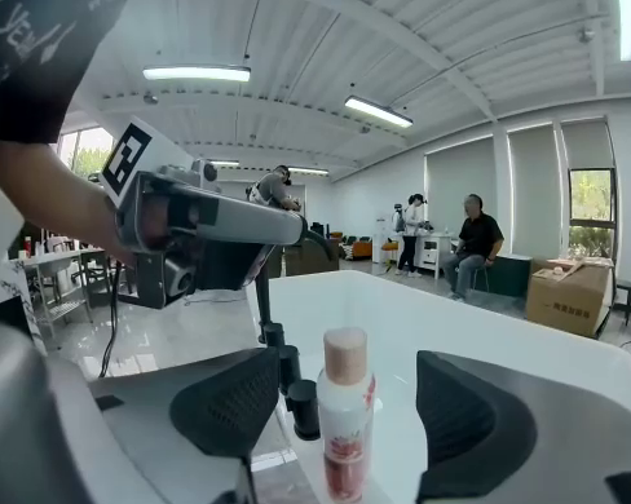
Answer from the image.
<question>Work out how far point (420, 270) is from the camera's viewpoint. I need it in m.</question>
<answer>3.67 metres or so.</answer>
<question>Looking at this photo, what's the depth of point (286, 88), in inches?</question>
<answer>The depth is 97 inches.</answer>
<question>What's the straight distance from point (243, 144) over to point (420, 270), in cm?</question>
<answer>It's about 502 centimetres.</answer>
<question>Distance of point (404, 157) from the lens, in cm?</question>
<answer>It's about 422 centimetres away.</answer>
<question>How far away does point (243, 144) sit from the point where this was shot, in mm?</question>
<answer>Approximately 4385 millimetres.</answer>
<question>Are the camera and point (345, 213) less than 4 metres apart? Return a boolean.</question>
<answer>False</answer>
